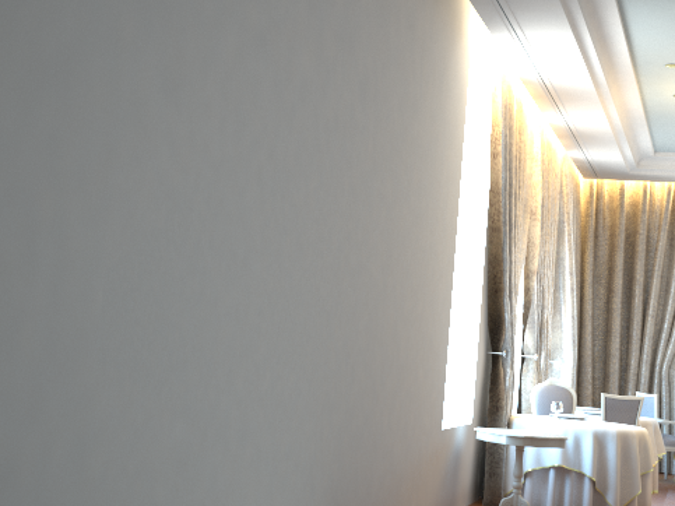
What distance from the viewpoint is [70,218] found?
165 inches

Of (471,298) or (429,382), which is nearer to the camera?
(429,382)

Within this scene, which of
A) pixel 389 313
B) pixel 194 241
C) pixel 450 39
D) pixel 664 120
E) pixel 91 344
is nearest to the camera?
pixel 91 344

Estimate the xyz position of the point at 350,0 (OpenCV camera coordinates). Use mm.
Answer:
(73, -1460, 7125)

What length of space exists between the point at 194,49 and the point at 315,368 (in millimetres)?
2400

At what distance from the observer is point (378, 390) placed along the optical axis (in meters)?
8.27

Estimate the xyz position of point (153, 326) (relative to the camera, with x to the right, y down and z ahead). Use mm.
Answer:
(-724, 287, 4876)

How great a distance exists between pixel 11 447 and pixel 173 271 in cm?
127

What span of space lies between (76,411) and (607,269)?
14391 millimetres

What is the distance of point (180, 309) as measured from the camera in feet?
16.8

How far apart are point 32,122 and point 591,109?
9.82m

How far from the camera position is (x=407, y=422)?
9.14 meters

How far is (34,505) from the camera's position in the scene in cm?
410

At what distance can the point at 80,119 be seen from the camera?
13.8 feet

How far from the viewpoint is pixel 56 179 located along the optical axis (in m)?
4.09

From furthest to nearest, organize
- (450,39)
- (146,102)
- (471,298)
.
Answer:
(471,298)
(450,39)
(146,102)

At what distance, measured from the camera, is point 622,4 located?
999 centimetres

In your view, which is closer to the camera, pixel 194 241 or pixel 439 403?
pixel 194 241

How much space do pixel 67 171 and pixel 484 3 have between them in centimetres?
582

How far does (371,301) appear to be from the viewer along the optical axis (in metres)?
7.96

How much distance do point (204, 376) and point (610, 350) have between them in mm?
12896

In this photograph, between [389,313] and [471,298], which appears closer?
[389,313]

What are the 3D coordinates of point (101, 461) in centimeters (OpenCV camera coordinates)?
(-86, 76, 453)
